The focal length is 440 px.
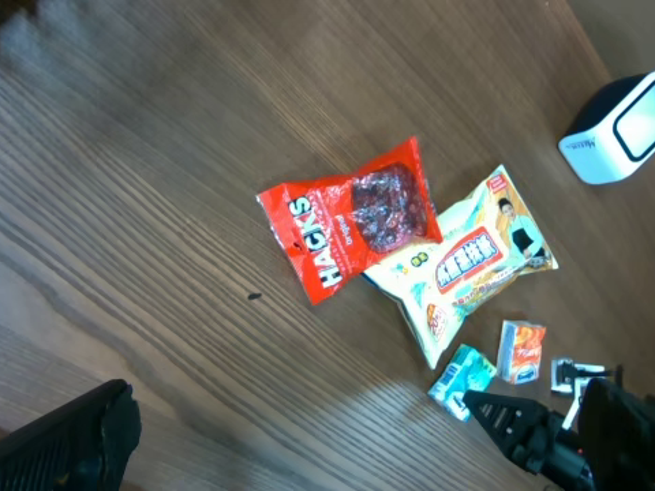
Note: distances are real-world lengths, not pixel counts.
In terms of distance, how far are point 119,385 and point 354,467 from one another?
17.39 inches

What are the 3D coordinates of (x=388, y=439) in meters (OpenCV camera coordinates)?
(0.068, 0.217, 0.488)

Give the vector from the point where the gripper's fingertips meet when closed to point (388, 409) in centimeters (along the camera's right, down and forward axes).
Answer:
(6.1, 14.8, 39.0)

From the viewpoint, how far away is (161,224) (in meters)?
0.383

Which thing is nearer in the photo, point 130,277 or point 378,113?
point 130,277

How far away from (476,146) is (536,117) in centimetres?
10.4

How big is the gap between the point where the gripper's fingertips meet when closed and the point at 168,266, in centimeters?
32.5

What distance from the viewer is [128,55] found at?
363 millimetres

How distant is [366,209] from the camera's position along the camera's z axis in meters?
0.413

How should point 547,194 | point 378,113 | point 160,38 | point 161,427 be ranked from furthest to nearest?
point 547,194 > point 378,113 > point 161,427 > point 160,38

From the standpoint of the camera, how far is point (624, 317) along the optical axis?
2.068 feet

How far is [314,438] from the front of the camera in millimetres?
454

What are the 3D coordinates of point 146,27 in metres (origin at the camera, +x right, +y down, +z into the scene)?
(-0.145, -0.175, 0.366)

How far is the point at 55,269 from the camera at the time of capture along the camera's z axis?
14.07 inches

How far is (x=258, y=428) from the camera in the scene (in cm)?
43.0

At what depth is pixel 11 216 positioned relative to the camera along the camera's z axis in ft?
1.130

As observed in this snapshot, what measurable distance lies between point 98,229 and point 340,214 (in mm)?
199

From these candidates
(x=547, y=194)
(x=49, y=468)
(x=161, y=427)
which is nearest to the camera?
(x=49, y=468)

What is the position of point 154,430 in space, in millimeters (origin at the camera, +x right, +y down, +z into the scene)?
(-150, 161, 396)

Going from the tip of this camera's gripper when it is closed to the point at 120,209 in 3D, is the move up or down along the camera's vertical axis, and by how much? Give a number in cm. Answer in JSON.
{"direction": "up", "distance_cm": 6.3}

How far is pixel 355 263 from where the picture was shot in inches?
16.59

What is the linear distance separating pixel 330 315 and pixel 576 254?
36.5cm

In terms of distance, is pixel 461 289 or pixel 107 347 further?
pixel 461 289

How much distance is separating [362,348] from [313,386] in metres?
0.064

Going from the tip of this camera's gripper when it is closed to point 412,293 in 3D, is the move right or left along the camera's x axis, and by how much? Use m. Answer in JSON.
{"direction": "right", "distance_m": 0.080}

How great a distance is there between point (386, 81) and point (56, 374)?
39.5cm
